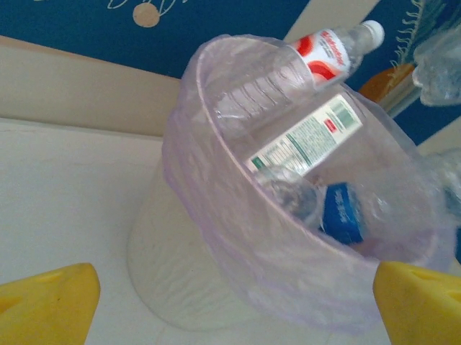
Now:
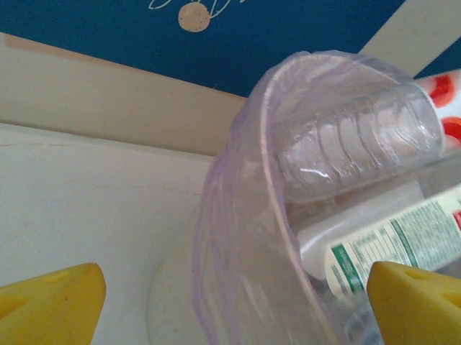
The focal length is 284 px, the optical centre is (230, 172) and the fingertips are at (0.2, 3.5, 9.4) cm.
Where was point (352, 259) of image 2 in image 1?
[265, 163]
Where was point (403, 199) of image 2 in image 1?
[293, 121]
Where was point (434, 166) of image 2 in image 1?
[312, 98]
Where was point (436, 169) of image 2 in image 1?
[313, 100]
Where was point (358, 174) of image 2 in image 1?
[263, 112]
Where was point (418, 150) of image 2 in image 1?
[299, 89]
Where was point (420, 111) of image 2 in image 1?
[295, 63]
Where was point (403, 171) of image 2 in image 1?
[292, 105]
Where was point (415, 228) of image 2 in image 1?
[302, 136]
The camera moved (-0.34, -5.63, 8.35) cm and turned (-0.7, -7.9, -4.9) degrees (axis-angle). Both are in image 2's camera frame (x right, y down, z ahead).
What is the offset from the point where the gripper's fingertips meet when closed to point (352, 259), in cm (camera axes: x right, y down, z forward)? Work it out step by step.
Same point in image 1: (265, 163)
Lens distortion: small
Corrected for the turn = (265, 163) rotated by (0.7, 7.9, 4.9) degrees = (306, 164)
Disparity in y = 164 - 259 = -95 px
Pixels from centre = 164 - 172 = -8 px
Depth = (focal length * move down - pixels from centre * move ahead) / disparity = (284 * (-5.63) - (-8) * 8.35) / (-95) = (-1598.92 - (-66.8)) / (-95) = -1532.12 / (-95) = 16.1 cm
Right of the camera = (x - centre x) * depth / focal length = (352 - 230) * 16.1 / 284 = 6.9 cm
Down from the camera = (y - centre y) * depth / focal length = (259 - 172) * 16.1 / 284 = 4.9 cm
Offset = (right, down, depth) - fingertips = (6.9, 4.9, 16.1) - (0.2, 3.5, 9.4) = (6.7, 1.4, 6.7) cm
Is that point where the fingertips would close? no
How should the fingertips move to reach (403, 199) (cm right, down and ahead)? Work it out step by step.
Same point in image 1: (293, 121)
Lens distortion: small
Corrected for the turn = (293, 121) rotated by (0.7, 7.9, 4.9) degrees = (340, 123)
Disparity in y = 123 - 199 = -76 px
Pixels from centre = 123 - 172 = -49 px
Depth = (focal length * move down - pixels from centre * move ahead) / disparity = (284 * (-5.63) - (-49) * 8.35) / (-76) = (-1598.92 - (-409.15)) / (-76) = -1189.77 / (-76) = 15.7 cm
Right of the camera = (x - centre x) * depth / focal length = (403 - 230) * 15.7 / 284 = 9.6 cm
Down from the camera = (y - centre y) * depth / focal length = (199 - 172) * 15.7 / 284 = 1.5 cm
Offset = (right, down, depth) - fingertips = (9.6, 1.5, 15.7) - (0.2, 3.5, 9.4) = (9.4, -2.0, 6.3) cm
Is that point where the fingertips would close? no
